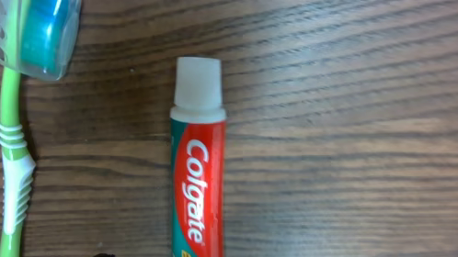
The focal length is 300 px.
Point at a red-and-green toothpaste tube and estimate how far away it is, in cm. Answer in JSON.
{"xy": [199, 114], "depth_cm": 11.1}
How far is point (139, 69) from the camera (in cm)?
12.4
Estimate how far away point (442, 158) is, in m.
0.14
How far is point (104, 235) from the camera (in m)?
0.15
